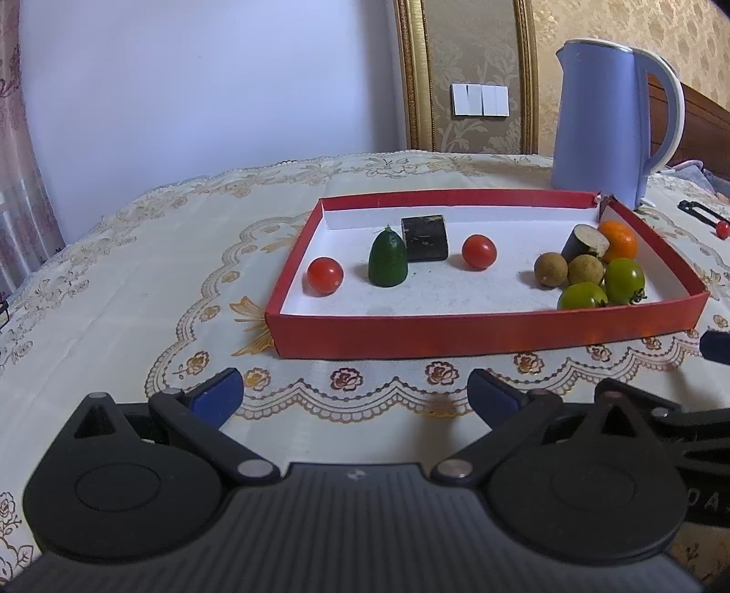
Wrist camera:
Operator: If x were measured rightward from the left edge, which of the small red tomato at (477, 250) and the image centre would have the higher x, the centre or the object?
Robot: The object
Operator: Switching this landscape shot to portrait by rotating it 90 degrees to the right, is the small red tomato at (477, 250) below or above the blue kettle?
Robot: Above
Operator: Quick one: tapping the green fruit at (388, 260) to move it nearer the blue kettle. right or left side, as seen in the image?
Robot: Left
